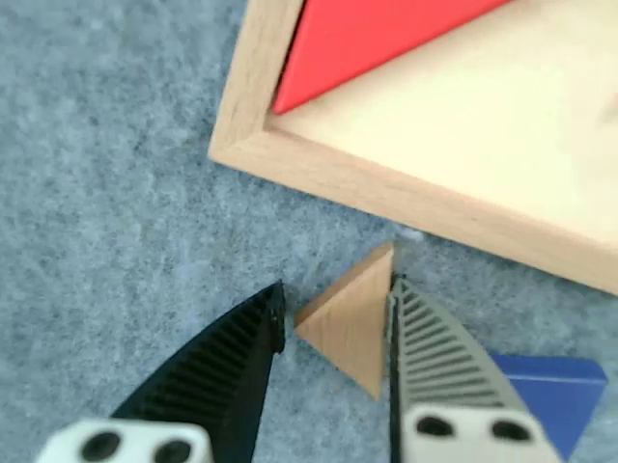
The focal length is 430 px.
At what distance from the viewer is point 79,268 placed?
4.53 inches

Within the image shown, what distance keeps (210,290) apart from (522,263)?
8.4cm

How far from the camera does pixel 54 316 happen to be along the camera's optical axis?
121 millimetres

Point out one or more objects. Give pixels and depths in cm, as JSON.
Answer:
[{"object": "wooden triangle", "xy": [351, 323], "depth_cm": 11.6}]

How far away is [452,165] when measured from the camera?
0.10m

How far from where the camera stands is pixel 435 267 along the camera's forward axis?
11.6cm

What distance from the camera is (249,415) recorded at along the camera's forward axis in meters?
0.10

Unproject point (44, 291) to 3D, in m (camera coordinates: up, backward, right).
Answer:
(-0.016, -0.118, -0.071)

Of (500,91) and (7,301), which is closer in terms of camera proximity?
(500,91)

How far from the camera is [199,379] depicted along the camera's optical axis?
90 millimetres

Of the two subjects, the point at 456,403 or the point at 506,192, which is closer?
the point at 456,403

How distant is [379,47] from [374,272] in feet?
0.17

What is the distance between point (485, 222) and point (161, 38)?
82mm

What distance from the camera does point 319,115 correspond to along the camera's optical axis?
0.10 m

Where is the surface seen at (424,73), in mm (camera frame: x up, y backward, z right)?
(34, -93, 25)

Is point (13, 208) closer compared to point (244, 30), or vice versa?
point (244, 30)

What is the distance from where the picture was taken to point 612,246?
0.365 feet

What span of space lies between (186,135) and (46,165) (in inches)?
1.36
